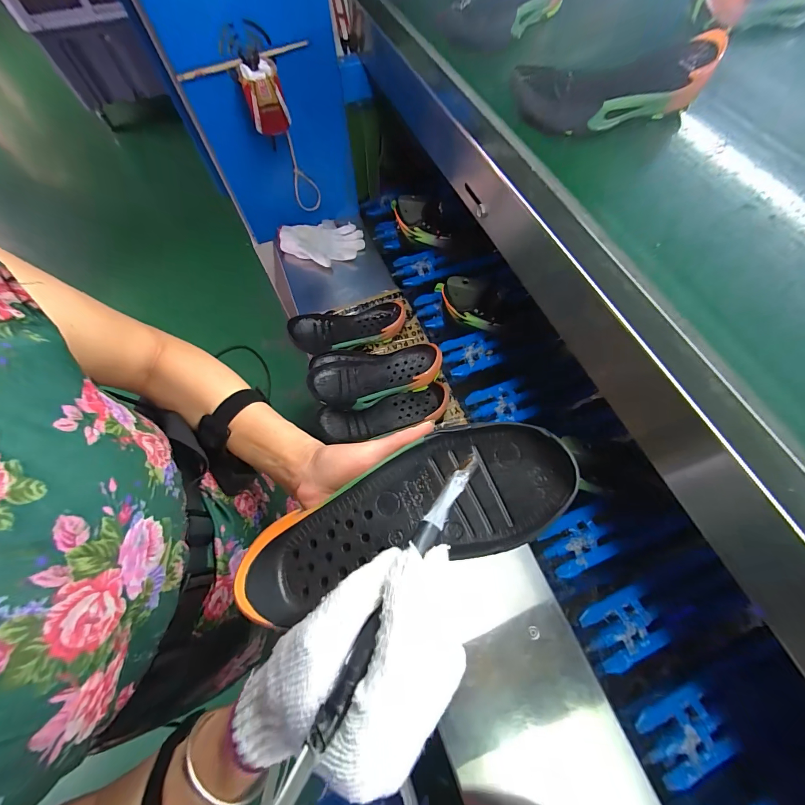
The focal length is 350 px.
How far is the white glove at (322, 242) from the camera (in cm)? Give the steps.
Edge pixels: (280, 249), (364, 240)
Real span: about 20.9 cm
Apparent span = sqrt((364 - 280)^2 + (249 - 240)^2) = 84 px
Depth = focal length * real span / apparent span = 350 * 20.9 / 84 = 87.1 cm
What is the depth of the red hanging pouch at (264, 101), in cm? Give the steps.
Edge pixels: (260, 57), (283, 135)
Real span: about 14.6 cm
Apparent span = sqrt((283 - 260)^2 + (135 - 57)^2) = 81 px
Depth = focal length * real span / apparent span = 350 * 14.6 / 81 = 63.1 cm
